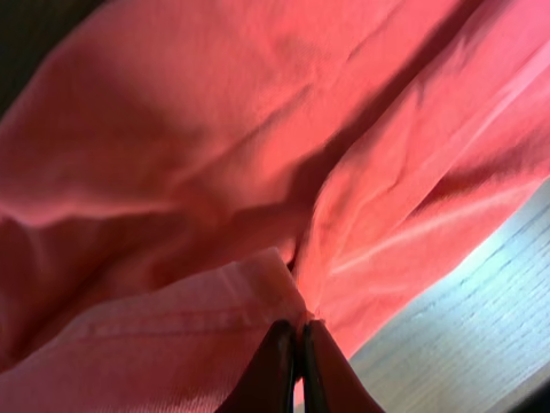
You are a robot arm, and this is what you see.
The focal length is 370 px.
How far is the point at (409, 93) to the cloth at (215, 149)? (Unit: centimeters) Approximately 7.8 cm.
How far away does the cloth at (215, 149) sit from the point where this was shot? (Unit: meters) The camera is 0.146 m from the cloth at (215, 149).
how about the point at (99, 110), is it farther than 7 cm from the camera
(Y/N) Y.
